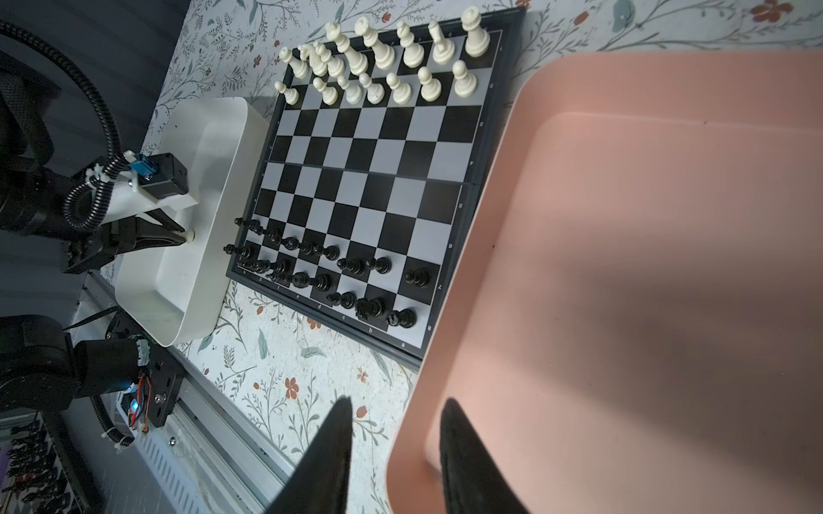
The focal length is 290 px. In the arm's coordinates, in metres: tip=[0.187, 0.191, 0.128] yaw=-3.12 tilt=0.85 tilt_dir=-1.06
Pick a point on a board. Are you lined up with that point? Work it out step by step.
Board: at (370, 179)
Where the gripper would land, going straight down: (476, 371)
Offset right in the picture ≈ -0.071 m
Offset up in the picture ≈ 0.140 m
Picture right, in the arm's axes = (cos(yaw), sin(yaw)) = (cos(-3.12), sin(-3.12)) = (-1.000, -0.022)
Picture up, in the arm's axes = (-sin(yaw), cos(yaw)) = (0.022, -1.000)
Move = offset right × picture right + offset up × picture up = -0.071 × (-1.000, -0.022) + 0.140 × (0.022, -1.000) = (0.074, -0.138) m
Goal = tip + move = (0.187, 0.191) + (0.074, -0.138) = (0.261, 0.053) m
Length of the move = √(0.074² + (-0.138)²) = 0.157 m
Lined up (within 0.02 m)? 0.157 ≥ 0.02, so no
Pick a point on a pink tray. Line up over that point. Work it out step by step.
Pink tray: at (627, 347)
Where the gripper would land, going straight down: (476, 371)
Offset right in the picture ≈ 0.084 m
Offset up in the picture ≈ 0.015 m
Picture right, in the arm's axes = (cos(yaw), sin(yaw)) = (cos(-3.12), sin(-3.12)) = (-1.000, -0.022)
Picture up, in the arm's axes = (-sin(yaw), cos(yaw)) = (0.022, -1.000)
Move = offset right × picture right + offset up × picture up = 0.084 × (-1.000, -0.022) + 0.015 × (0.022, -1.000) = (-0.084, -0.017) m
Goal = tip + move = (0.187, 0.191) + (-0.084, -0.017) = (0.103, 0.174) m
Length of the move = √((-0.084)² + (-0.017)²) = 0.086 m
Lined up before the move (within 0.02 m)? 0.086 ≥ 0.02, so no
